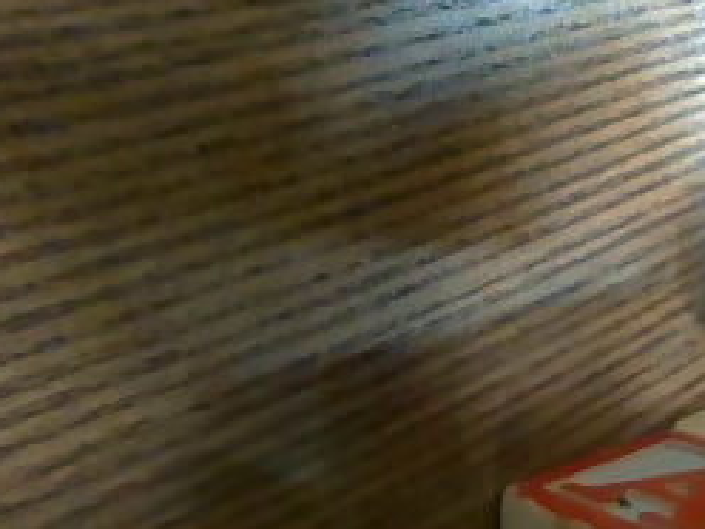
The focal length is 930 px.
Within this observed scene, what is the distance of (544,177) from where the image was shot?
0.10 m

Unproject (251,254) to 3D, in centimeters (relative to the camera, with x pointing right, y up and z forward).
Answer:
(-0.8, 0.1, 8.1)

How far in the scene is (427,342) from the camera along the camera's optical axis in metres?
0.09

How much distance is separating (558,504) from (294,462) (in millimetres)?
28

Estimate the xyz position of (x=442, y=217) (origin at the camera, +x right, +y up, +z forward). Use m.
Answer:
(0.009, 0.005, 0.091)

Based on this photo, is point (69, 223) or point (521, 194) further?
point (521, 194)

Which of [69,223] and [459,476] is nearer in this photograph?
[69,223]

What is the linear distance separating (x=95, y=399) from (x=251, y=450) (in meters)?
0.01

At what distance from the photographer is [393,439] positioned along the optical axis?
0.09 metres

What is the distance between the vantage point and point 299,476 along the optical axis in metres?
0.09

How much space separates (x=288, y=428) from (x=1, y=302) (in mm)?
27

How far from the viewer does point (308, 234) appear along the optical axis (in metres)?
0.08

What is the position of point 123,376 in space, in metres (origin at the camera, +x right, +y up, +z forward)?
(-0.018, -0.009, 0.076)

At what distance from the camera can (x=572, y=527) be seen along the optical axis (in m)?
0.09

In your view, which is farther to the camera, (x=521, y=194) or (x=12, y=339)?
(x=521, y=194)

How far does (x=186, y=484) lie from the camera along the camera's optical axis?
79mm

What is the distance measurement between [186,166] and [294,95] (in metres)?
0.01

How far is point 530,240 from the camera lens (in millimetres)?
98

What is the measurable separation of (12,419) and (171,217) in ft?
0.06

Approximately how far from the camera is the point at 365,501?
0.294ft
